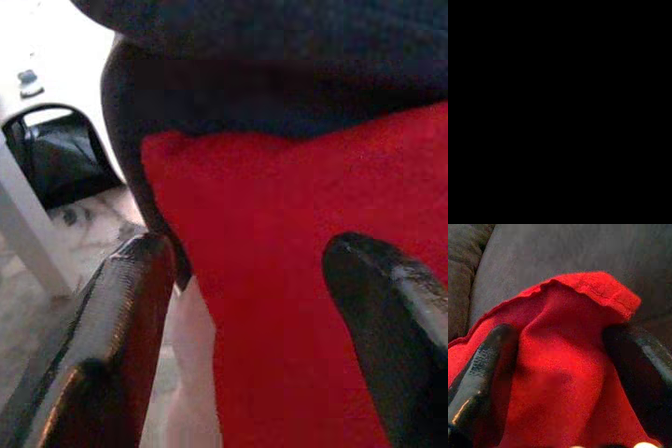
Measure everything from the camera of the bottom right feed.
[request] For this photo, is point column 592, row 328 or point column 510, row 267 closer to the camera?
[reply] point column 592, row 328
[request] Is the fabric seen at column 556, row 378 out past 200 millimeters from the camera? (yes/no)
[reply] no
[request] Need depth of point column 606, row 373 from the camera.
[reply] 93 millimeters
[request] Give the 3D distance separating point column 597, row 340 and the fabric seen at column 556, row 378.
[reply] 28 millimeters
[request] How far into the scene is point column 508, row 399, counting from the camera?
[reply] 82 millimeters
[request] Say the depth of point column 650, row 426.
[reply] 69 millimeters
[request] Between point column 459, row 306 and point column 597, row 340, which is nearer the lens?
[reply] point column 597, row 340
